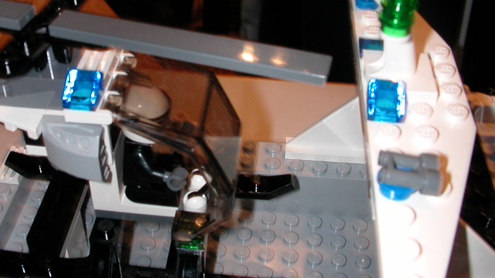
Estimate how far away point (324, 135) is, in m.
0.21
